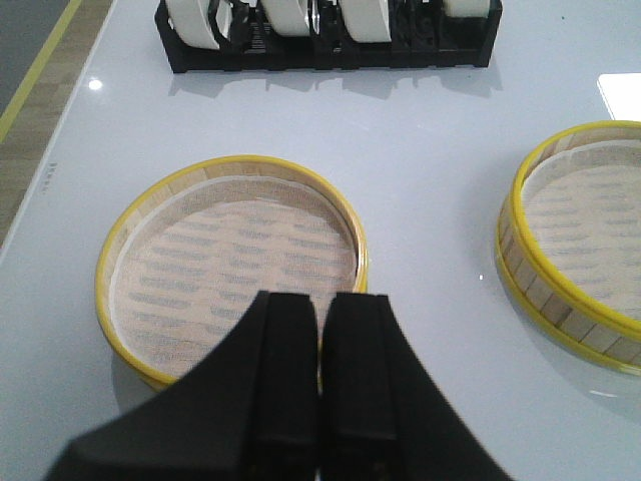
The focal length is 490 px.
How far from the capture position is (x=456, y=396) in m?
0.39

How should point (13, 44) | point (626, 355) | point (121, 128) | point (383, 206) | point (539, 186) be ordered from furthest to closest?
point (13, 44)
point (121, 128)
point (383, 206)
point (539, 186)
point (626, 355)

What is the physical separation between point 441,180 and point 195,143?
278 millimetres

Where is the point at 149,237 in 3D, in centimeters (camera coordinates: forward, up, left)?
(45.5, -1.8, 15.8)

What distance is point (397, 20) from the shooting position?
63.5 cm

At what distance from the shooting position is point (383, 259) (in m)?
0.47

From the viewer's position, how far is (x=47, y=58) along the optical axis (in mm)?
2005

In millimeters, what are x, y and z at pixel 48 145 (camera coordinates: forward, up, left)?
(573, 84, 315)

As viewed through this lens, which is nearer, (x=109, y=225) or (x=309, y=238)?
(x=309, y=238)

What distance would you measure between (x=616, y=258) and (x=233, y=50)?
1.567ft

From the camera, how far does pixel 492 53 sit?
0.63 metres

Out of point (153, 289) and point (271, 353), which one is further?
point (153, 289)

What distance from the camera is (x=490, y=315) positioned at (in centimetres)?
42.5

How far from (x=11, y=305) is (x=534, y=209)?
1.594 ft

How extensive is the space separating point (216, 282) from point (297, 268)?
7.2cm

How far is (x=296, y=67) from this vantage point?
2.059ft

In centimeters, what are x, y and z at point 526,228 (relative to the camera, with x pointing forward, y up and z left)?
(39.5, -0.9, -16.4)

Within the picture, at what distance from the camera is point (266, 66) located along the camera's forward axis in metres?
0.63

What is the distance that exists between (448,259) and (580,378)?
141mm

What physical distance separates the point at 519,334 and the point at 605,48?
16.65 inches

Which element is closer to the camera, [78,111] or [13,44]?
[78,111]

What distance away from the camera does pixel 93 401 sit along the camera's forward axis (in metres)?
0.40

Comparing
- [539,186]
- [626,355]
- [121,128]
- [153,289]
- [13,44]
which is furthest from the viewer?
[13,44]
